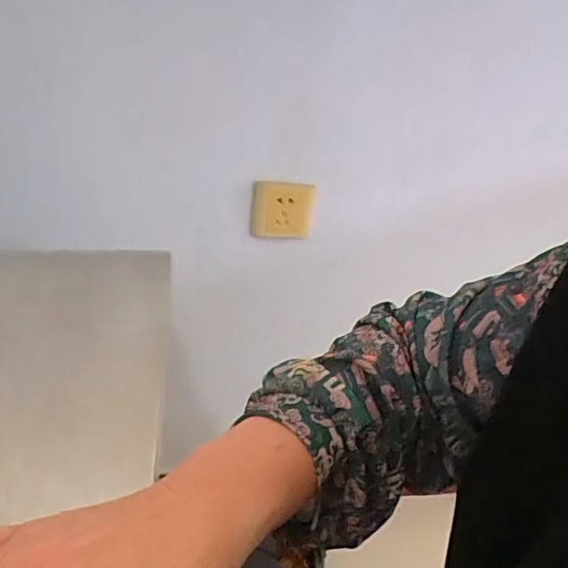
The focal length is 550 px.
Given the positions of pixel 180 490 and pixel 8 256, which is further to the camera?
pixel 8 256

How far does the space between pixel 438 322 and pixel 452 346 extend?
24 millimetres

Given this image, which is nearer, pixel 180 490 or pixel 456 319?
pixel 180 490

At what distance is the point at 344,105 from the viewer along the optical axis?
2.162 feet

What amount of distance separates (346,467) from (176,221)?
65.9 centimetres

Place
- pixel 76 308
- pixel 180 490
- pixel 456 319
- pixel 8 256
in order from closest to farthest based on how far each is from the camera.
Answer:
pixel 180 490 → pixel 456 319 → pixel 76 308 → pixel 8 256

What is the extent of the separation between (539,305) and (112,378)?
0.923 ft

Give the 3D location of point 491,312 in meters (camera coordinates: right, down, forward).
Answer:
(0.115, 0.016, 0.308)

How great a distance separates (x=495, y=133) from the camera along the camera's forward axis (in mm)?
803

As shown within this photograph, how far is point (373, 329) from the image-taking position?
369mm

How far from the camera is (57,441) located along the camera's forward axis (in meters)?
0.339

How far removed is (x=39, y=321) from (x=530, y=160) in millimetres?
746

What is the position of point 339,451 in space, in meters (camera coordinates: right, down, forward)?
(0.031, 0.092, 0.303)

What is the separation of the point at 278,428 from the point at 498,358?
12.1 centimetres

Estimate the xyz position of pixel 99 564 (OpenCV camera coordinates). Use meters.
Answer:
(-0.073, 0.110, 0.218)

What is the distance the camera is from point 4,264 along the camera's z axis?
48.2 centimetres

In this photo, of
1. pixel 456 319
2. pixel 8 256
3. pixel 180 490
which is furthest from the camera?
pixel 8 256

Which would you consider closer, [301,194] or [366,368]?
[366,368]

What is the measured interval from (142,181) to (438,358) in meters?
0.578

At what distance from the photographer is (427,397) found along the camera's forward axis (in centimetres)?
33.7

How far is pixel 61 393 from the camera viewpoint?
37.2cm

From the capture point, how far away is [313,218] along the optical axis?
81.9 cm

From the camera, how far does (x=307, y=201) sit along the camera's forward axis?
80.0 cm
